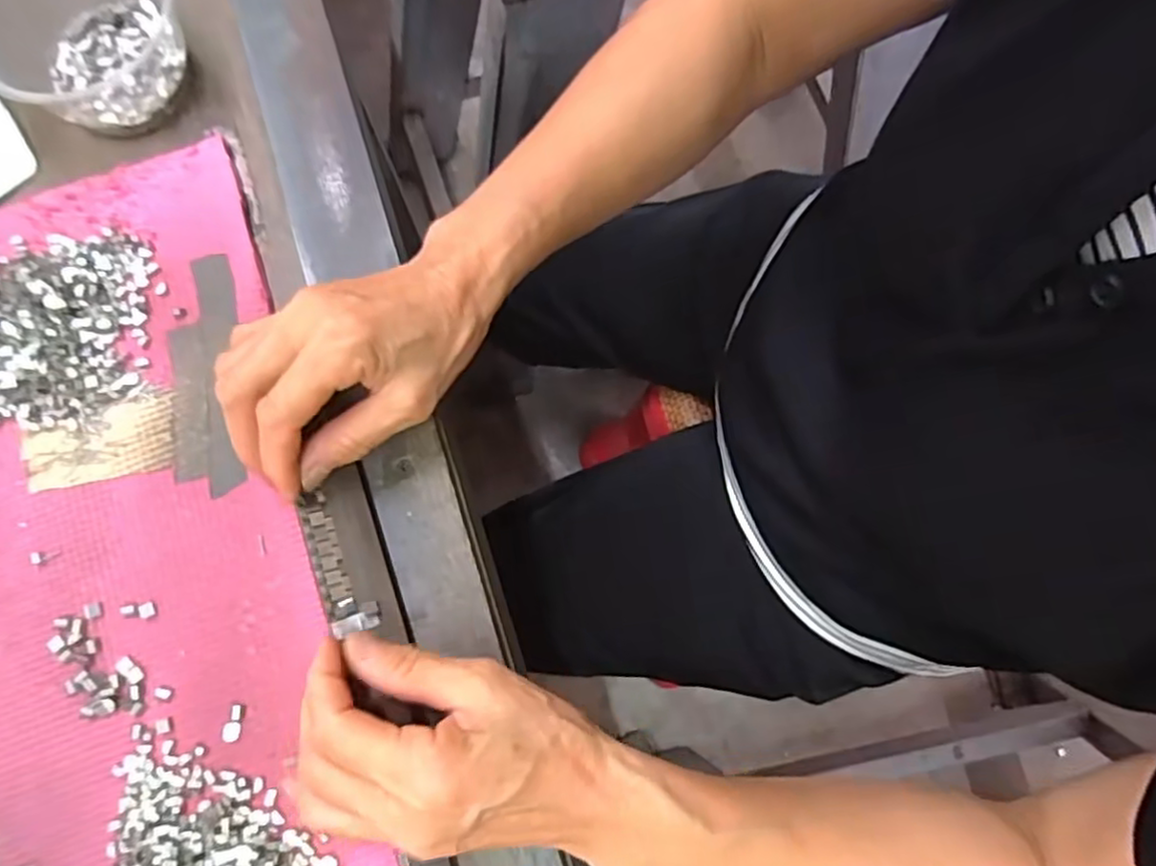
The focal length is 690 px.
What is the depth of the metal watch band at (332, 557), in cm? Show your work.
Edge pixels: (316, 491), (358, 633)
Actual size ≈ 6.8 cm
Size in pixels = sqrt((358 - 316)^2 + (633 - 491)^2) = 148 px
Distance from the camera = focal length * actual size / size in pixels = 690 * 6.8 / 148 = 31.7 cm
